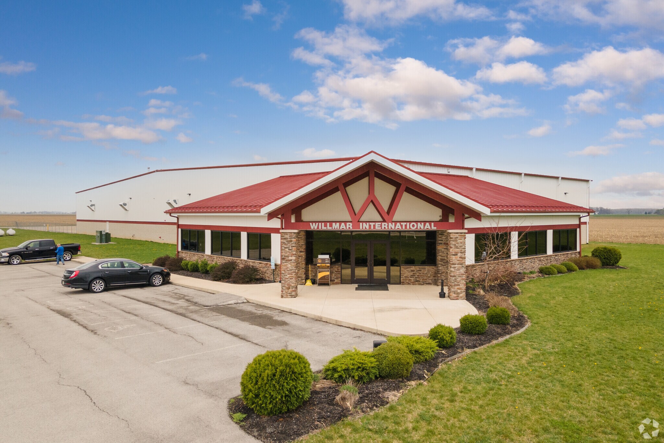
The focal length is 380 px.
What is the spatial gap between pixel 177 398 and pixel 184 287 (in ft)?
42.6

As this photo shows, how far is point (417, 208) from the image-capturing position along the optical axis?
18.0 m

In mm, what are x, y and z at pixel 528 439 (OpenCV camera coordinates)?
(3132, 3478, 6027)

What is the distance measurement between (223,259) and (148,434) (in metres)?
17.0

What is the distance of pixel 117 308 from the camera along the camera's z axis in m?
14.9

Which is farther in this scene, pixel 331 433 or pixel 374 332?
pixel 374 332

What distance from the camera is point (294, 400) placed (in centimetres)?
678

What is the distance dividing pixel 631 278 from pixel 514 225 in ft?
20.9

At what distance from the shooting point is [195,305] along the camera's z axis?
1545 centimetres

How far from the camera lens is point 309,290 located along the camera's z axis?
58.3 feet

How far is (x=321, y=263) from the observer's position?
18922 mm

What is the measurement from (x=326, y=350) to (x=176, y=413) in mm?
4235

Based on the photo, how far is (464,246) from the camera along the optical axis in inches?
634

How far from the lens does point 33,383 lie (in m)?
8.14

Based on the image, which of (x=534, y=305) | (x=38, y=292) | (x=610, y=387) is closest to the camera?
(x=610, y=387)

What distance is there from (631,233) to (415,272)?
183ft

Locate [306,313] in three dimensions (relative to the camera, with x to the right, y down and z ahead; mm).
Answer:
(-925, 3340, 13727)

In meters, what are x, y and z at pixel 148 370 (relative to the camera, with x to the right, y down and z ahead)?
(-4.27, 3.46, 8.79)

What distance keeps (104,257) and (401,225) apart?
26463 millimetres

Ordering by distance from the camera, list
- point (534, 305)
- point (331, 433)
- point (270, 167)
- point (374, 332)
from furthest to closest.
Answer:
point (270, 167) → point (534, 305) → point (374, 332) → point (331, 433)

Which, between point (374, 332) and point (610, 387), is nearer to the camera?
point (610, 387)

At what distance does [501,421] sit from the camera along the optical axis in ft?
21.4
